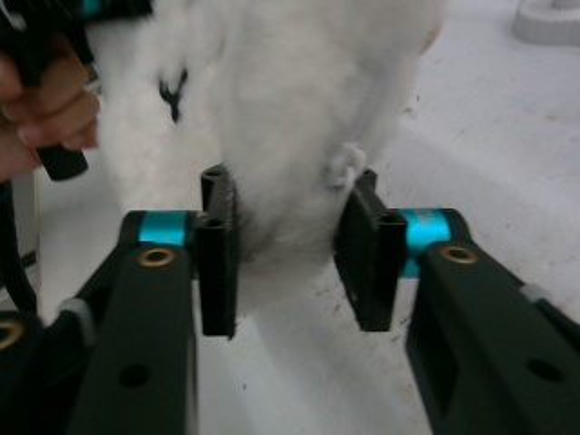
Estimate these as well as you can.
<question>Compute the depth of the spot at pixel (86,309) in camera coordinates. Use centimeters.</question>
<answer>Approx. 6.6 cm.</answer>
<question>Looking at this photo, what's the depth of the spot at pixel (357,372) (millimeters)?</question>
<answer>Approx. 154 mm.</answer>
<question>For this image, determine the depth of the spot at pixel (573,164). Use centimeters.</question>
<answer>Approx. 19.3 cm.</answer>
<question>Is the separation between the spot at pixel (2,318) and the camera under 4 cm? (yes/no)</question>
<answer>No.</answer>
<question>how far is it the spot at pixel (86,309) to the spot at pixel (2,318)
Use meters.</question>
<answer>Approx. 0.013 m.</answer>
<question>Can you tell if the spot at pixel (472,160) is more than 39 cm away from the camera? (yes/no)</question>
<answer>No.</answer>
